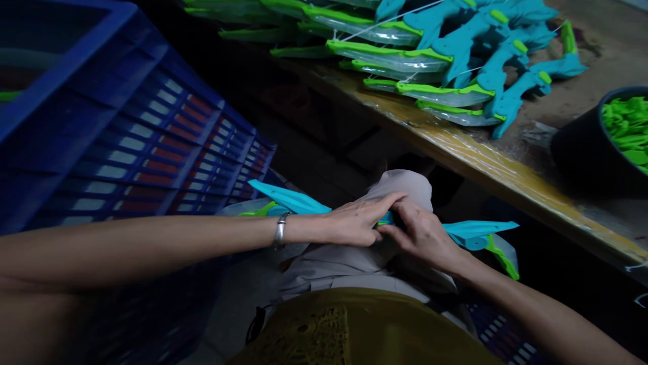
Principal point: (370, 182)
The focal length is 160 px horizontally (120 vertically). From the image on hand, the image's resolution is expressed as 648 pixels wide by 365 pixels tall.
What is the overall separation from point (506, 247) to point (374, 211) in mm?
287

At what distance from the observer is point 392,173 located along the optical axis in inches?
15.57

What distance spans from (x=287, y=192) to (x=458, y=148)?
13.18 inches

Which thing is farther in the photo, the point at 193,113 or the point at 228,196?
the point at 228,196

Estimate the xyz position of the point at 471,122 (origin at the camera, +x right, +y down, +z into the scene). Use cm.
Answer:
(19.5, -15.4, 31.1)

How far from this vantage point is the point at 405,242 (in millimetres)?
221

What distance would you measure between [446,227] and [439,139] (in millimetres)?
225

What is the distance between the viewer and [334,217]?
20.5cm

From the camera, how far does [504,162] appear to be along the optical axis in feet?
1.073

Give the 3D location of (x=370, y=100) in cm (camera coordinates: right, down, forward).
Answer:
(-0.1, -23.5, 34.8)

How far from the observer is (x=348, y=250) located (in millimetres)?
296

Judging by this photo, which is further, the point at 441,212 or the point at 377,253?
the point at 441,212

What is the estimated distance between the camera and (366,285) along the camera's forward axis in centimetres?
27.4

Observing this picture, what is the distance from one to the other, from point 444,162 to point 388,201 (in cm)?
20.6

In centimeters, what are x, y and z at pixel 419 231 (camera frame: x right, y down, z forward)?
(6.3, 8.2, 20.8)

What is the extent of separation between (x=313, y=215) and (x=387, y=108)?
1.037 feet

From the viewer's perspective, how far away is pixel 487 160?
323mm

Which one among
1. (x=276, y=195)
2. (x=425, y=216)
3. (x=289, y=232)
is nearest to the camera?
(x=289, y=232)

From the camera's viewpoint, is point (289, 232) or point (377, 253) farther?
point (377, 253)

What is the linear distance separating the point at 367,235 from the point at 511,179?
0.314m

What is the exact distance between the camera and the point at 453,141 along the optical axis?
33.0cm

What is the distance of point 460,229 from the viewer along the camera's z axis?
27.4cm

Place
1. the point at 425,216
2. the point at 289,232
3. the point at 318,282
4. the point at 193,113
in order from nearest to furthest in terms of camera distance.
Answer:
the point at 289,232 < the point at 425,216 < the point at 318,282 < the point at 193,113
